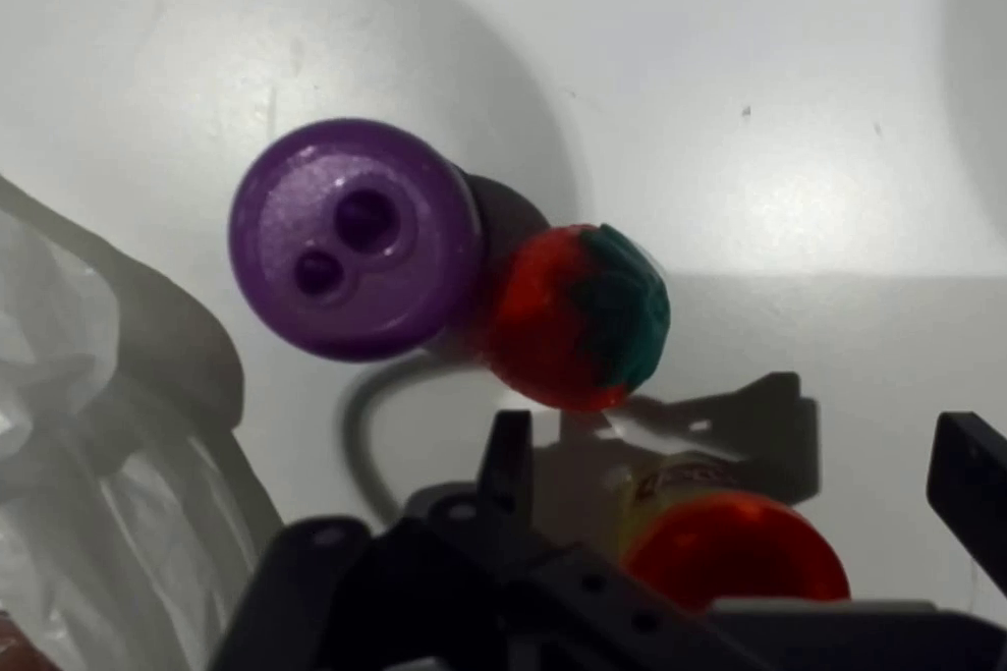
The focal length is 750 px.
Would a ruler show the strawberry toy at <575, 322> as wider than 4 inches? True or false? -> false
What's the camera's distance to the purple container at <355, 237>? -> approximately 5.3 inches
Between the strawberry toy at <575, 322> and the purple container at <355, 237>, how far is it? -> approximately 1.8 inches
